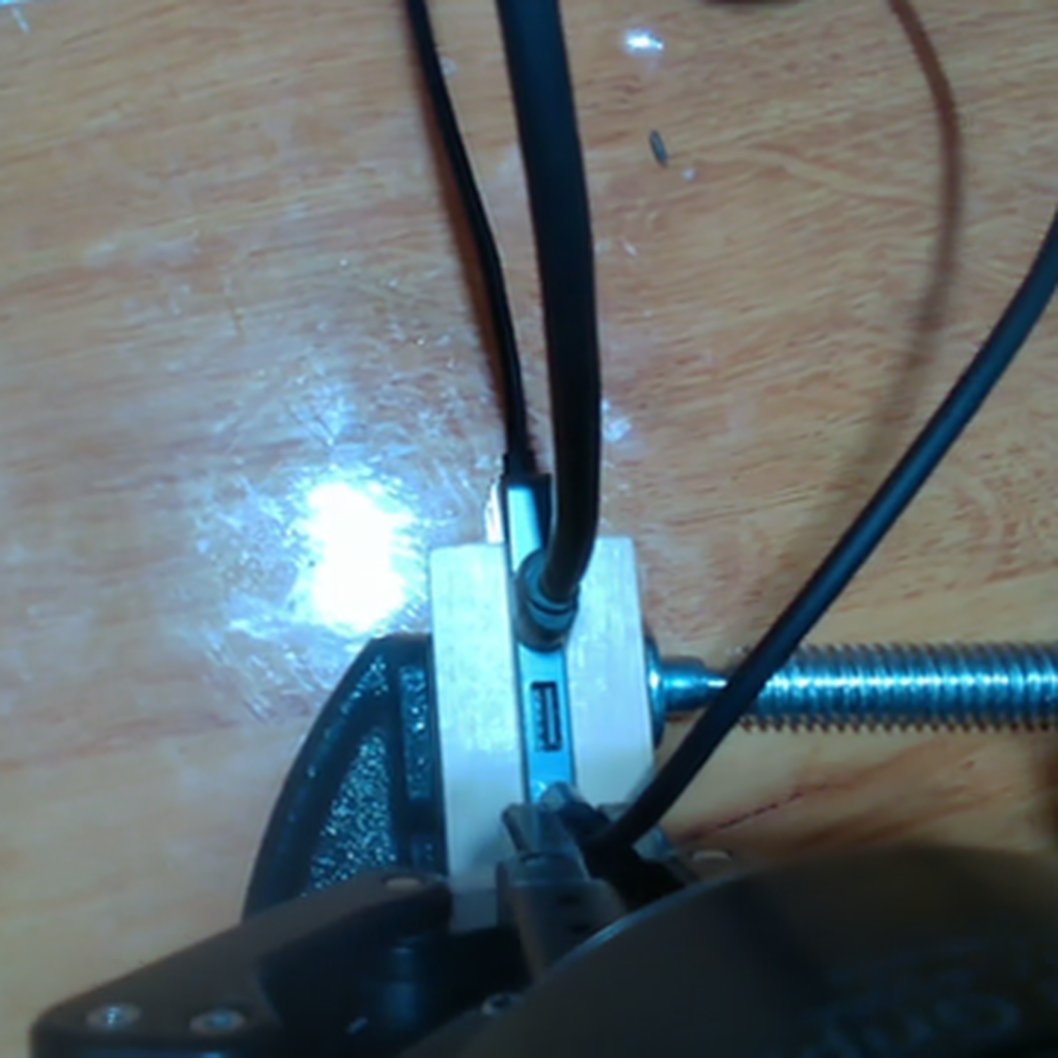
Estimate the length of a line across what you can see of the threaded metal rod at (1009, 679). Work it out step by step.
Physical size: about 1.5 cm
Edges: (1009, 643), (1009, 725)
Size in pixels = 725 - 643 = 82 px
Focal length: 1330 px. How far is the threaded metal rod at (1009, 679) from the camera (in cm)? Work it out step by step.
Depth = focal length * physical size / size in pixels = 1330 * 1.5 / 82 = 24.3 cm
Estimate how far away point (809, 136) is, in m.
0.280
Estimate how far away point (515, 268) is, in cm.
27.9
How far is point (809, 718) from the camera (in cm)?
25.0
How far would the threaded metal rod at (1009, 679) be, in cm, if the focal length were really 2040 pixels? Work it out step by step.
Depth = focal length * physical size / size in pixels = 2040 * 1.5 / 82 = 37.3 cm
